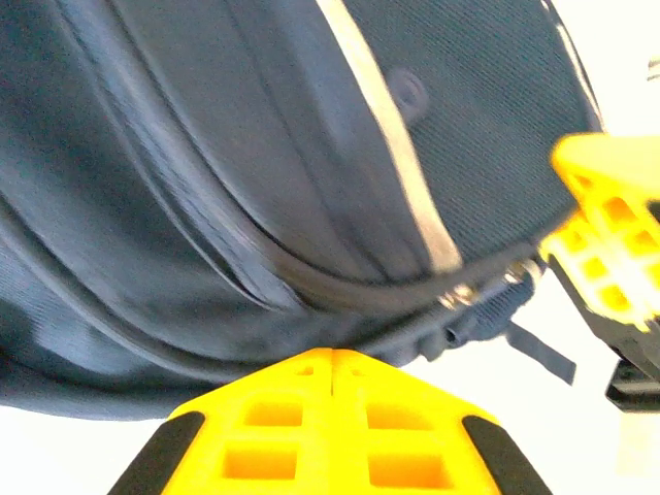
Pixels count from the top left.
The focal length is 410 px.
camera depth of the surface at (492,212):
12 centimetres
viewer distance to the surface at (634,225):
13 centimetres
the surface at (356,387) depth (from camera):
7 centimetres
